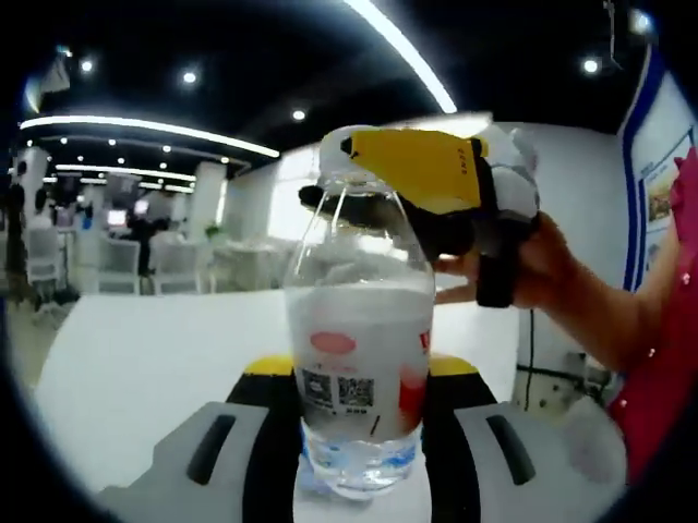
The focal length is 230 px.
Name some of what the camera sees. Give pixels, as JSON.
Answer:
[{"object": "clear water bottle", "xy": [358, 360]}]

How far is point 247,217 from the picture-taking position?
5.171 meters

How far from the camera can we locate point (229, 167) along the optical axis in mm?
5384

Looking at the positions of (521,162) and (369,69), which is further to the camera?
(369,69)

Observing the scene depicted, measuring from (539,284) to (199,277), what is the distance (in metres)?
2.424

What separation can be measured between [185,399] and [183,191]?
6.520 m

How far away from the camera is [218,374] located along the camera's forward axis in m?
0.407

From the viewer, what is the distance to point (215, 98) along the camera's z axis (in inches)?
94.71

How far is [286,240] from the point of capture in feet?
13.615

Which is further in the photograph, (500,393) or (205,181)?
(205,181)

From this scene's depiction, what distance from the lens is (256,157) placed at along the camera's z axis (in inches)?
194.55

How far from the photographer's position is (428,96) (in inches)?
92.98

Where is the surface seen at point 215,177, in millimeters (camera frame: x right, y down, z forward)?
(-3651, -2010, 4876)

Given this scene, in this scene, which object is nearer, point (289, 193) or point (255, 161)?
point (289, 193)

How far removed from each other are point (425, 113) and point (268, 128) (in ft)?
8.974

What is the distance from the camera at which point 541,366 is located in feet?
5.174

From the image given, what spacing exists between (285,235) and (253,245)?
36.80 inches

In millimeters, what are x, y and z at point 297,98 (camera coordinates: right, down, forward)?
(-878, -2268, 2707)
